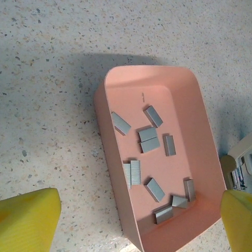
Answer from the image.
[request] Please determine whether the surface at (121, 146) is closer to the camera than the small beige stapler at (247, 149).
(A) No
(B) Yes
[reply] B
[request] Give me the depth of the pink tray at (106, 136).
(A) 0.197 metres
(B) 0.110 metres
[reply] A
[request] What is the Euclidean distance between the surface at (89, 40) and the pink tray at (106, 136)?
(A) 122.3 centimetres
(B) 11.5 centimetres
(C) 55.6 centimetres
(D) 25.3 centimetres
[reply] B
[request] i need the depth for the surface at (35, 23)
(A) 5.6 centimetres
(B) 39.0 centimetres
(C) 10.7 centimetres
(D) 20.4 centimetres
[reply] D
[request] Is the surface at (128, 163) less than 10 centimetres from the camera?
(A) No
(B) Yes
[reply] A
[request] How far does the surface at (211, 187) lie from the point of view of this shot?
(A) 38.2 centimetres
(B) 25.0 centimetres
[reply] B
